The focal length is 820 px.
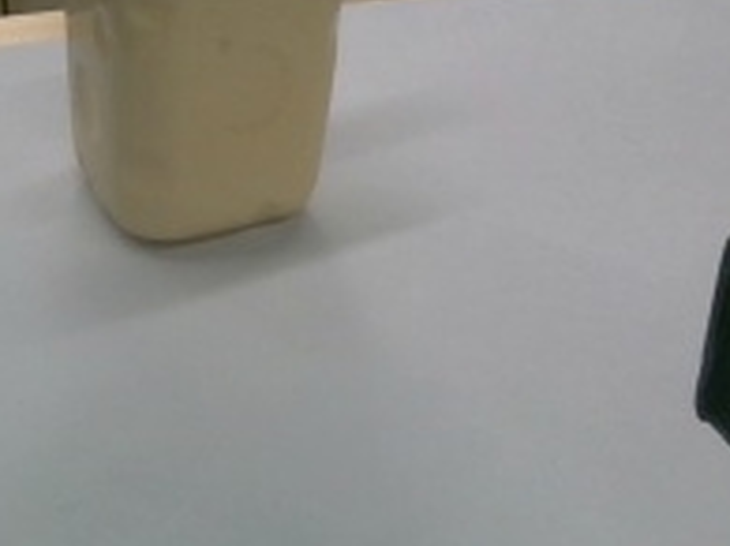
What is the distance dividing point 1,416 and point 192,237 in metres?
0.099

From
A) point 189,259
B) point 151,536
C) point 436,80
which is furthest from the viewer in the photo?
point 436,80

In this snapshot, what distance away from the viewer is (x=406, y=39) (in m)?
0.491

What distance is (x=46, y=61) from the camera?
1.316 feet

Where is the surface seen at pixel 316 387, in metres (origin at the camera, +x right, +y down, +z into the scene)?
(-0.015, 0.034, 0.249)

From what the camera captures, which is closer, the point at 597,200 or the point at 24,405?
the point at 24,405

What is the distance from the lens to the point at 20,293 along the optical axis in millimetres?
259

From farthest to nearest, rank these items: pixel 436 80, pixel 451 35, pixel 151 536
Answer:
1. pixel 451 35
2. pixel 436 80
3. pixel 151 536

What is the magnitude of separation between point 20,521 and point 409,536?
0.098m

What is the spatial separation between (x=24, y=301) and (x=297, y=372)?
0.308 feet

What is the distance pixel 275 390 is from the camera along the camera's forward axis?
24.5 cm

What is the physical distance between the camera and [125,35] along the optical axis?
0.778ft

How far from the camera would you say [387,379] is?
257 mm

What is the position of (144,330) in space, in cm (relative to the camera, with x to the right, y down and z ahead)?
(-7.1, 1.9, 25.5)

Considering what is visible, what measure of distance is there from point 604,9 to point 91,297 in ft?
1.474

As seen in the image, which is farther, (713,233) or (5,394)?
(713,233)

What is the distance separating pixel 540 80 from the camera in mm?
463

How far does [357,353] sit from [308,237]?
6.4cm

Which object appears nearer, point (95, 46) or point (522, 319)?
point (95, 46)

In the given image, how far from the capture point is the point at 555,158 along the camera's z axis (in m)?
0.392

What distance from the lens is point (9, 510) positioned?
0.647 ft

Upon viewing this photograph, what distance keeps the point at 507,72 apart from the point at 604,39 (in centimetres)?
10.3

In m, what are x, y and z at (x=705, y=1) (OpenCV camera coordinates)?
(0.247, -0.200, 0.623)
